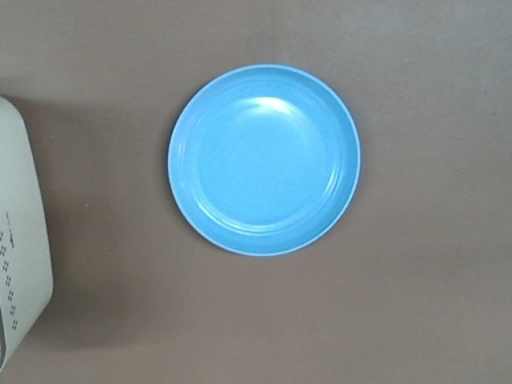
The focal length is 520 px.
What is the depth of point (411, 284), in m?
0.59
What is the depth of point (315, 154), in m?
0.55
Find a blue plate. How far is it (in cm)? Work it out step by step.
Position in the image: (264, 150)
Edge pixels: (168, 160), (359, 160)
Apparent size = 359 - 168 = 191 px
Physical size: about 19.9 cm
Depth = focal length * physical size / apparent size = 520 * 19.9 / 191 = 54.2 cm
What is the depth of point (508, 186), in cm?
56.1
